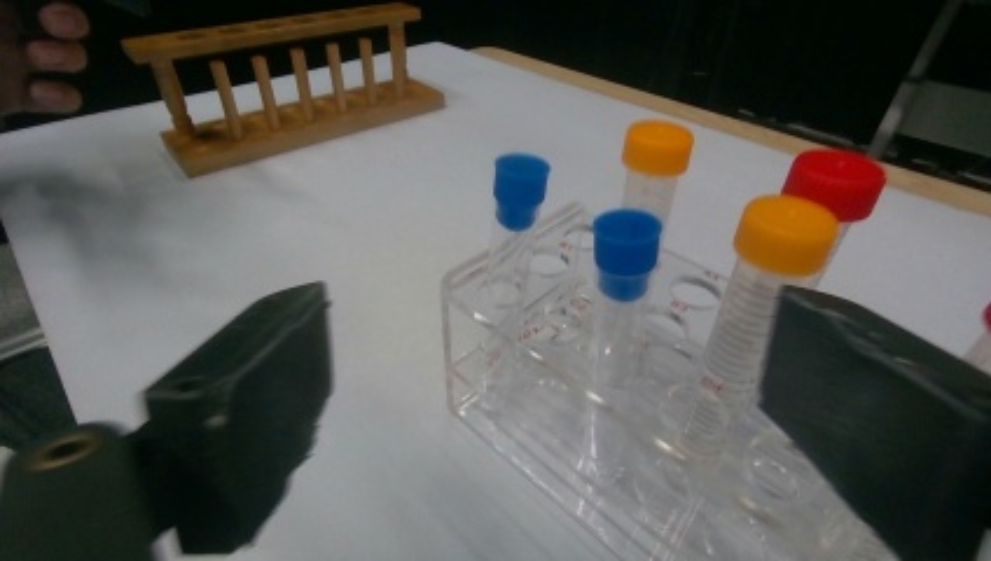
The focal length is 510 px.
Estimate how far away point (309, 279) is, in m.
0.290
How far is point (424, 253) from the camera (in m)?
0.311
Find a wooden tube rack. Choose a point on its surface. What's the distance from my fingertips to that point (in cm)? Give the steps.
Where the fingertips would meet: at (534, 309), depth ≈ 11.2 cm
Wooden tube rack: at (246, 136), depth ≈ 40.6 cm
Ahead = object depth - fingertip depth = 40.6 - 11.2 = 29.4 cm
Right of the fingertips ≈ -20.8 cm
Down from the fingertips ≈ -12.1 cm
Total distance = sqrt(ahead^2 + right^2 + down^2) = sqrt(29.4^2 + (-20.8)^2 + (-12.1)^2) = 38.0 cm
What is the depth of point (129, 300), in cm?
27.3
